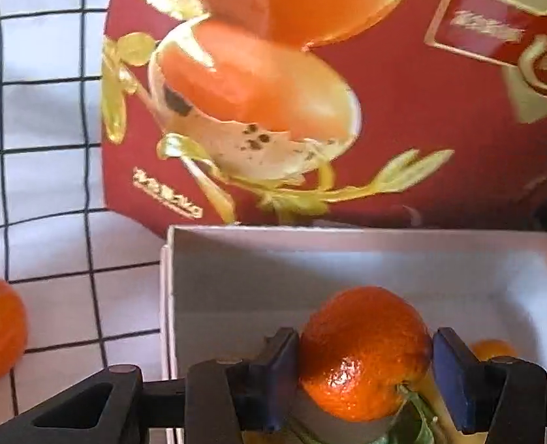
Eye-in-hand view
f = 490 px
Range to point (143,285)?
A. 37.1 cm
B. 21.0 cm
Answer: B. 21.0 cm
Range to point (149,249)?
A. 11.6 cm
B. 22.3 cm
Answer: B. 22.3 cm
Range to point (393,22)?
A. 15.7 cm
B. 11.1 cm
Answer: A. 15.7 cm
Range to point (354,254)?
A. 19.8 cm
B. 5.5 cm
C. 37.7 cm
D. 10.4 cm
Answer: A. 19.8 cm
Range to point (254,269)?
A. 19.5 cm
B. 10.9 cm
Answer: A. 19.5 cm
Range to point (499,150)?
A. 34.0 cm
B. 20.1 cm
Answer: B. 20.1 cm
